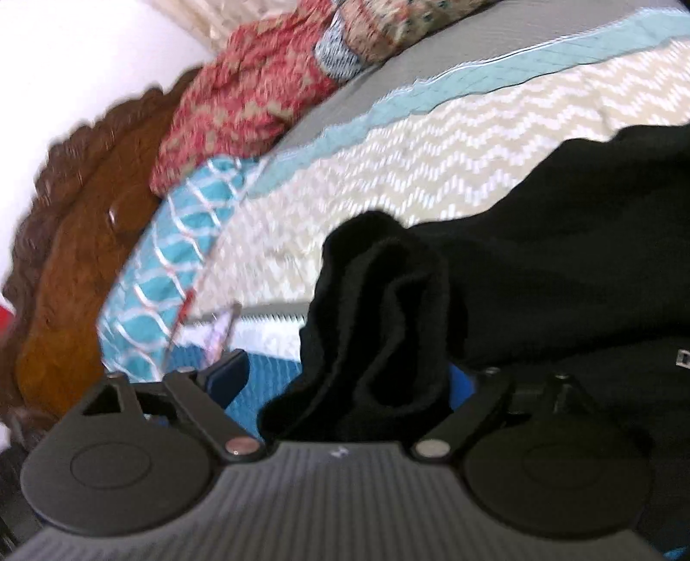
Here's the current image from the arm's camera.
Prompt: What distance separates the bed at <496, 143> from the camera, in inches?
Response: The bed at <496, 143> sits 9.6 inches from the camera.

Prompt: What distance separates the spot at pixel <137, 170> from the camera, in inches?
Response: The spot at pixel <137, 170> sits 34.4 inches from the camera.

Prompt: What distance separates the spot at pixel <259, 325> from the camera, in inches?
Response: The spot at pixel <259, 325> sits 13.7 inches from the camera.

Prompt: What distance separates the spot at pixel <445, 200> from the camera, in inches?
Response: The spot at pixel <445, 200> sits 10.0 inches from the camera.

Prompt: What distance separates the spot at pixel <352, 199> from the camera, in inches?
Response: The spot at pixel <352, 199> sits 13.4 inches from the camera.

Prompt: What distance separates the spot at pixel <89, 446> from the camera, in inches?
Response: The spot at pixel <89, 446> sits 1.7 inches from the camera.

